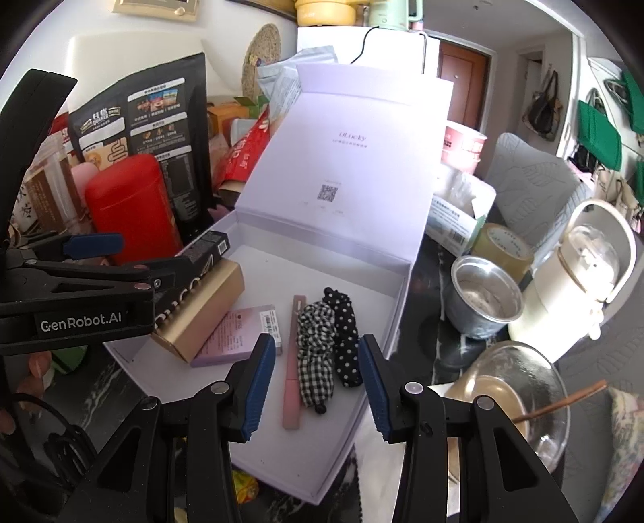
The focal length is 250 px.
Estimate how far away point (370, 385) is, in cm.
9.2
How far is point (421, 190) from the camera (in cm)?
24.2
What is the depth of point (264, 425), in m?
0.168
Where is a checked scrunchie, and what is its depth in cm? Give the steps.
Location: (316, 322)
Edges: (298, 356), (333, 358)
Size in pixels = sqrt((333 - 298)**2 + (358 - 356)**2) = 35 px
Real size ~ 2.8 cm
Distance = focal length * real size / size in pixels = 250 * 2.8 / 35 = 20.0 cm
